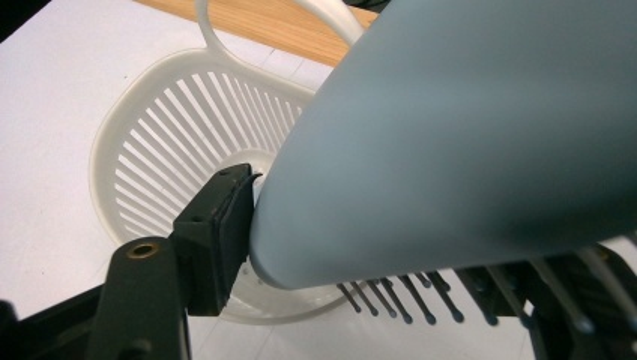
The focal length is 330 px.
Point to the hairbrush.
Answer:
(464, 135)

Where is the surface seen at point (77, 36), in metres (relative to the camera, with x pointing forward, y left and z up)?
(0.325, 0.241, 0.144)

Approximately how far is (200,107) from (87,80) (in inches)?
7.29

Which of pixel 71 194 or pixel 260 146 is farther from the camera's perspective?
pixel 71 194

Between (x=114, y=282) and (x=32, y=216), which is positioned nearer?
(x=114, y=282)

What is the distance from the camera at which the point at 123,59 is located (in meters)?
0.303

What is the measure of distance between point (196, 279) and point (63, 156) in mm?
256

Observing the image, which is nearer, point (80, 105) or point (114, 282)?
point (114, 282)

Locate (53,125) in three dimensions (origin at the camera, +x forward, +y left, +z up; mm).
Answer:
(274, 224, 46)

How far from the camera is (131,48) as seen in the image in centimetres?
30.8

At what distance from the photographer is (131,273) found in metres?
0.063

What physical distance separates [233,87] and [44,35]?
0.983ft

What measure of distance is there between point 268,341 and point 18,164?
24.6 cm

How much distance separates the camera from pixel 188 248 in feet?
0.240

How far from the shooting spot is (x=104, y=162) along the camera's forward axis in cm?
14.0

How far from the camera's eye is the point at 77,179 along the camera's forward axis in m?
0.246

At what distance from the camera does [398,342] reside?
17.5cm

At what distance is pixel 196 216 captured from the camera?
0.076 metres
